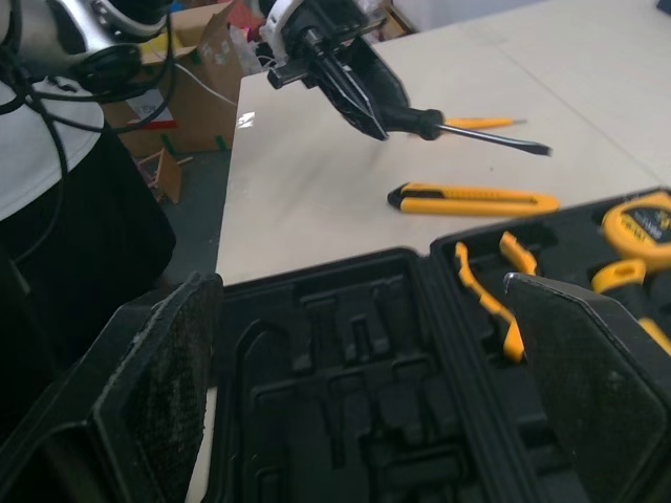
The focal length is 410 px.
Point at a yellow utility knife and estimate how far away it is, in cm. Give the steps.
Position in the image: (413, 198)
Edge pixels: (388, 196), (558, 207)
Apparent size = sqrt((558 - 388)^2 + (207 - 196)^2) = 170 px
Actual size: about 14.1 cm
Distance from the camera = focal length * actual size / apparent size = 410 * 14.1 / 170 = 34.0 cm
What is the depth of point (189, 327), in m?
0.076
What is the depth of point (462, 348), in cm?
24.3
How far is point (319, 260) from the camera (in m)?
0.349
